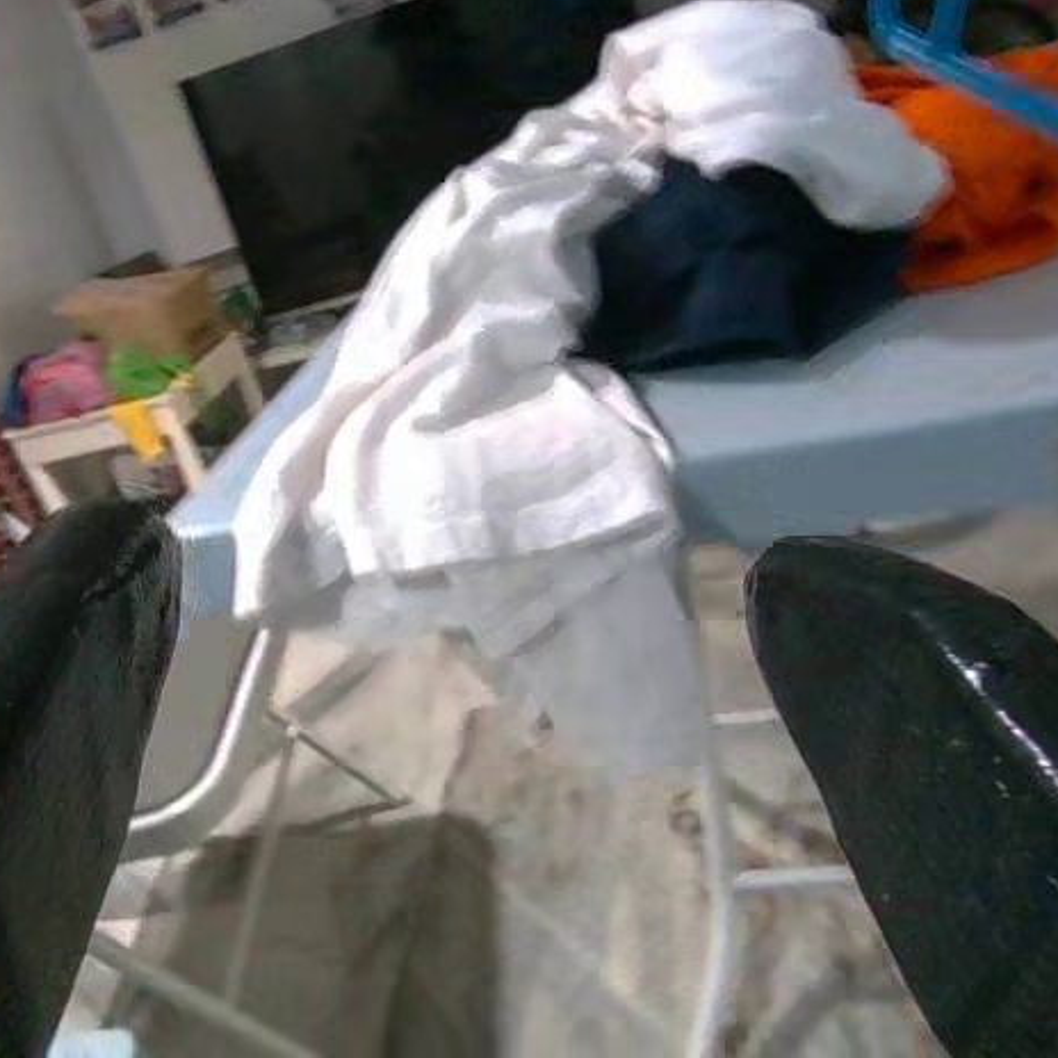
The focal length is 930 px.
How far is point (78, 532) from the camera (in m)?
0.08
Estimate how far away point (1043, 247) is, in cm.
37.7
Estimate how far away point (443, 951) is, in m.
1.03
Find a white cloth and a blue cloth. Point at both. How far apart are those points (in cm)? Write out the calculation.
White cloth: pixel (470, 477), depth ≈ 34.8 cm
Blue cloth: pixel (723, 270), depth ≈ 38.1 cm
Difference in the image plane ≈ 13.7 cm
Depth difference = 38.1 - 34.8 = 3.3 cm
Distance = √(difference in the image plane² + depth difference²) = √(13.7² + 3.3²) = 14.1 cm
